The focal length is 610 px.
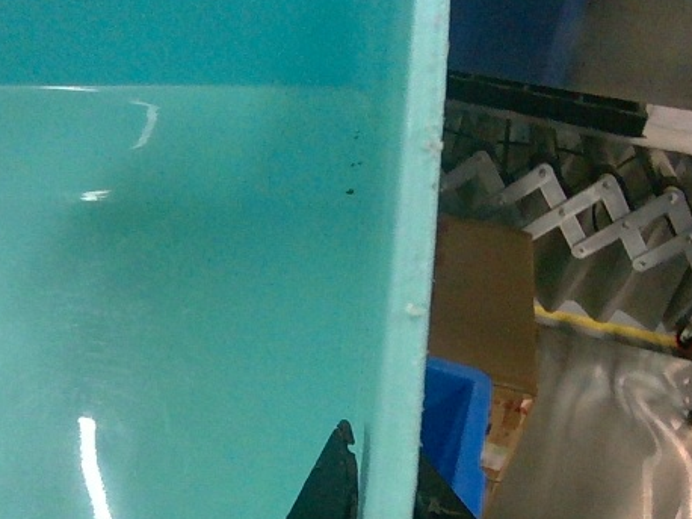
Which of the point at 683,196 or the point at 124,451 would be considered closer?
the point at 124,451

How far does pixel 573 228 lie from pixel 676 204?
0.556ft

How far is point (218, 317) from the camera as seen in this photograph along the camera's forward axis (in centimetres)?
16.1

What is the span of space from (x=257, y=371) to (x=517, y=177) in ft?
3.535

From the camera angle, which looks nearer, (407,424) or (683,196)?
(407,424)

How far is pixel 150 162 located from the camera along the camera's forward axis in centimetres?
17.7

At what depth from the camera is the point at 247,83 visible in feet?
0.577

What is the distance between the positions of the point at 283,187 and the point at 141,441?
3.04 inches

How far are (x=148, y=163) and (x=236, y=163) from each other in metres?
0.027

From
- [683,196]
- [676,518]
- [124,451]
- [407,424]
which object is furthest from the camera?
[683,196]

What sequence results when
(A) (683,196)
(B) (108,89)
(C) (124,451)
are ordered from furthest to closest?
(A) (683,196)
(B) (108,89)
(C) (124,451)

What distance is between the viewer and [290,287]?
161mm

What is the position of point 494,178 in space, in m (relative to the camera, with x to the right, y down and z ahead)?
(0.272, -0.147, 1.150)

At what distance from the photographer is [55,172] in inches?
7.04

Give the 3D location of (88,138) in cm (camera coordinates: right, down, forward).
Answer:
(-7.7, -3.6, 18.0)

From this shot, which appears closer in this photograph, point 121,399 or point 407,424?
point 407,424

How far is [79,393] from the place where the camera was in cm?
15.5

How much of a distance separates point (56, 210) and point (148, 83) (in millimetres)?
46

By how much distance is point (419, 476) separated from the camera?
0.082 metres

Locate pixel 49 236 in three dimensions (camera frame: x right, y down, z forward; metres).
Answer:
(-0.087, -0.007, 0.174)

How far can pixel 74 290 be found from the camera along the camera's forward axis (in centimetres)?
16.7

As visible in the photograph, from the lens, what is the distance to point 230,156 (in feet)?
0.574

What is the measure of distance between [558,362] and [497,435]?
370 millimetres
